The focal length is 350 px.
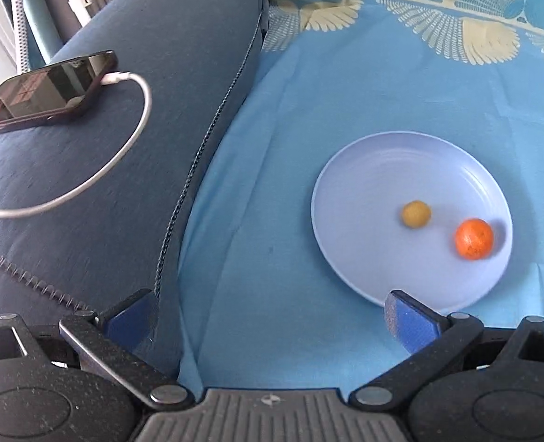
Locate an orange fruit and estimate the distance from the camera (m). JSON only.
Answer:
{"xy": [473, 238], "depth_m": 0.275}

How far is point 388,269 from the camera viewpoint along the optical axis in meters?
0.296

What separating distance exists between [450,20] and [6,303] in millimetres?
685

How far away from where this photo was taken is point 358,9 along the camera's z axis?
491 millimetres

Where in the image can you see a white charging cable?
[116, 162]

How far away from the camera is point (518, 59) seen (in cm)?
42.6

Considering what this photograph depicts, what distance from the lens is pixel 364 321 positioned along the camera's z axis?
11.12 inches

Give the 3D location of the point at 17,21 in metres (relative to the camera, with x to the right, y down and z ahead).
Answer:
(-0.485, -0.371, 0.444)

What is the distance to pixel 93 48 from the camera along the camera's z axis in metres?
0.283

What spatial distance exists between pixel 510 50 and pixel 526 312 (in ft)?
1.476

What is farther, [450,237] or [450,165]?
[450,165]

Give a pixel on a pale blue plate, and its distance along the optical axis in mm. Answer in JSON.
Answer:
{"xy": [344, 186], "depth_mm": 338}

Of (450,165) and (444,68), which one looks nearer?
(450,165)

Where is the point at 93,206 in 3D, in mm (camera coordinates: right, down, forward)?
(-126, -9, 223)

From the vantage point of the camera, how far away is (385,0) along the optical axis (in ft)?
1.607

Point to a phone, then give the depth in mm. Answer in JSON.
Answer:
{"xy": [44, 94], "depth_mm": 236}

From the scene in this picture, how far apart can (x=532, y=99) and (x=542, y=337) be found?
0.486 meters

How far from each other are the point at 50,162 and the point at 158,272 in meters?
0.129

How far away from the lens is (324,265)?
1.032ft

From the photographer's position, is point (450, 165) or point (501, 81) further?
point (501, 81)

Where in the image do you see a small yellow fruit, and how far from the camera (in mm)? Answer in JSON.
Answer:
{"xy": [415, 214], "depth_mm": 307}

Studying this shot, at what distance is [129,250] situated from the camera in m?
0.253
